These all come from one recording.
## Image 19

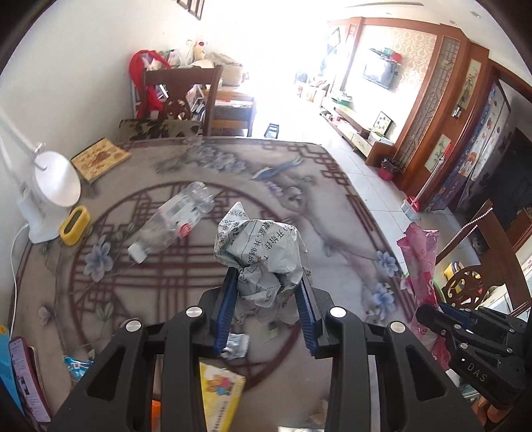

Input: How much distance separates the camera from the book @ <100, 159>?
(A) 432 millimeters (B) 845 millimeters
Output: A
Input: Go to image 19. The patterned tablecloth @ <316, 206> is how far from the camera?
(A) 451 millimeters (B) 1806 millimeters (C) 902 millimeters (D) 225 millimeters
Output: A
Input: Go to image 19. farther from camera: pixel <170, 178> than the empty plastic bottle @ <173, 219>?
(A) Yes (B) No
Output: A
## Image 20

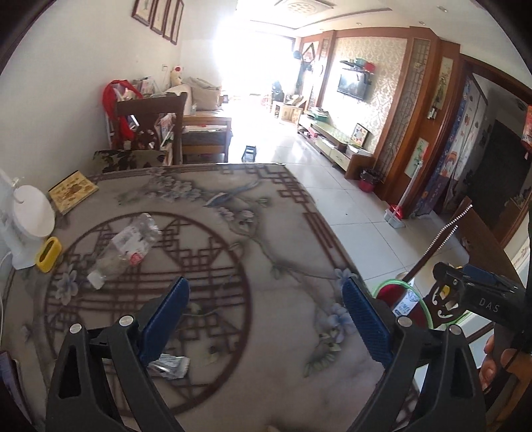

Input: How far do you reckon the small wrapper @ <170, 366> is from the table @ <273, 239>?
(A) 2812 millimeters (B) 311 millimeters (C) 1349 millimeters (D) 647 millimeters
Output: B
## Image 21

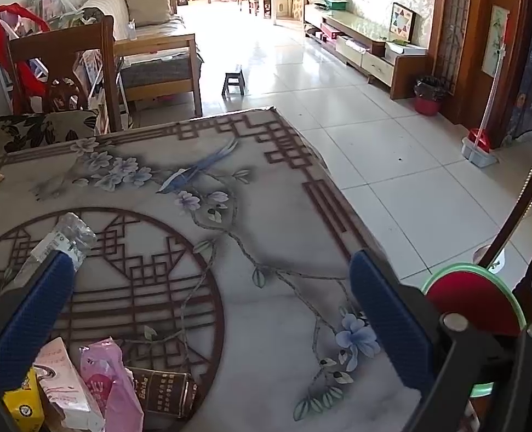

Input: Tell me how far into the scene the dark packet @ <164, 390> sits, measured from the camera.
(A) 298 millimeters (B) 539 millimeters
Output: A
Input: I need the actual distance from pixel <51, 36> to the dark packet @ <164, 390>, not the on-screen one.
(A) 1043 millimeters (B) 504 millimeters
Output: A
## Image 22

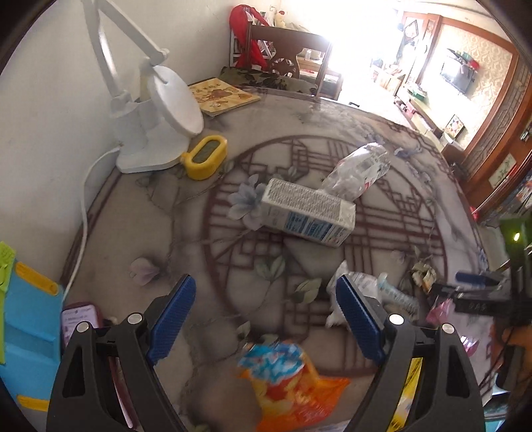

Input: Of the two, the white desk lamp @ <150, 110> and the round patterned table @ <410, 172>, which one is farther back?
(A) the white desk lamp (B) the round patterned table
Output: B
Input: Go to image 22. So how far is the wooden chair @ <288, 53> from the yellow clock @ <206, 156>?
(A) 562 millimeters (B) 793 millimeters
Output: B
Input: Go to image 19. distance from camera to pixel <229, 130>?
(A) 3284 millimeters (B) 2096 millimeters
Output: B
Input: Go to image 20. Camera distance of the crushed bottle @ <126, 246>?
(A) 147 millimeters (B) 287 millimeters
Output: B
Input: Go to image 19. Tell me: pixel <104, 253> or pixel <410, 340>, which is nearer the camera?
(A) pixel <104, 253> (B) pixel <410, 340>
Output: B
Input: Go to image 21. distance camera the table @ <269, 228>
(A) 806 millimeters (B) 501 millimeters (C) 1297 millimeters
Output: B
